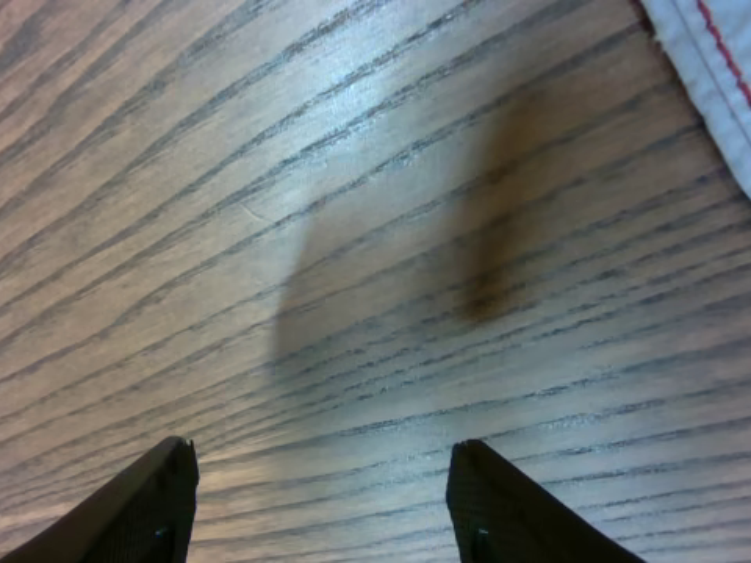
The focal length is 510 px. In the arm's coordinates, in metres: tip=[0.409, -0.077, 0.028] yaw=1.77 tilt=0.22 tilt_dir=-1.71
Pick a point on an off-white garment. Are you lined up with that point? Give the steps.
Off-white garment: pixel (743, 46)
Where the gripper would land: (349, 371)
Error right in the image ~ 0.064 m
Error up in the image ~ 0.074 m
Image right, in the arm's axes = (cos(yaw), sin(yaw)) = (cos(1.77), sin(1.77)) = (-0.198, 0.980)
Image up, in the arm's axes = (-sin(yaw), cos(yaw)) = (-0.980, -0.198)
Move = error right * image right + error up * image up = 0.064 * (-0.198, 0.980) + 0.074 * (-0.980, -0.198) = (-0.085, 0.048) m
New position = tip + move = (0.409, -0.077) + (-0.085, 0.048) = (0.324, -0.029) m
Distance to move = sqrt((-0.085)**2 + 0.048**2) = 0.098 m
Lined up (within 0.02 m)? 0.098 >= 0.02, so no
